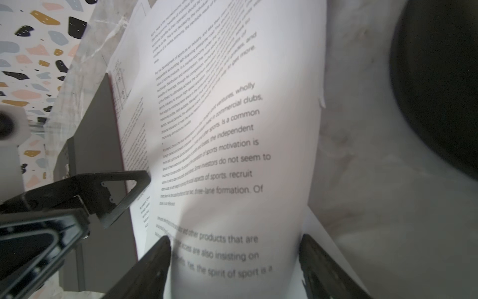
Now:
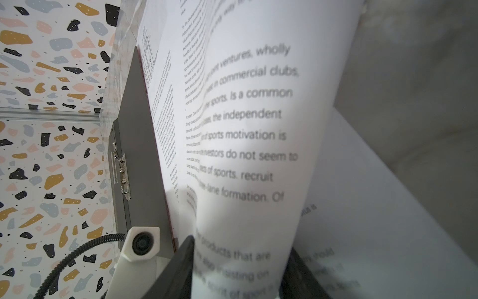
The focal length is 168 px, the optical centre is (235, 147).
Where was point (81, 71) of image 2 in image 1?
[27, 77]
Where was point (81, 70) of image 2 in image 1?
[26, 76]
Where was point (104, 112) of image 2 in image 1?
[51, 122]
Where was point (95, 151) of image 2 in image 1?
[34, 167]
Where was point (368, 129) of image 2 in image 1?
[308, 203]
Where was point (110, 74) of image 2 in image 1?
[67, 84]
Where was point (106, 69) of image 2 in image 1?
[61, 78]
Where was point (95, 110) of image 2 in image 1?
[39, 119]
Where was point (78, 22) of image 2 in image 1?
[31, 29]
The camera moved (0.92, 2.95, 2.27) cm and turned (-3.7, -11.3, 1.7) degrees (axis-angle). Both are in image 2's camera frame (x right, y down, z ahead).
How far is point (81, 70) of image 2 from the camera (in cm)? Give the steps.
Same point in image 1: (26, 76)
Lens distortion: small
Without the rotation = (26, 76) rotated by (3.7, 11.3, -1.7) degrees = (89, 82)
Disparity in y = 82 - 70 = 12 px
Pixels from centre = 82 - 147 = -65 px
Depth = (focal length * move down - pixels from centre * move ahead) / disparity = (168 * 2.95 - (-65) * 2.27) / 12 = (495.6 - (-147.55)) / 12 = 643.15 / 12 = 53.6 cm
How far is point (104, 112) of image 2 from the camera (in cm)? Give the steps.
Same point in image 1: (51, 122)
Lens distortion: small
Without the rotation = (51, 122) rotated by (3.7, 11.3, -1.7) degrees = (110, 120)
Disparity in y = 120 - 112 = 8 px, too small to triangulate
Depth by eye ≈ 62.8 cm
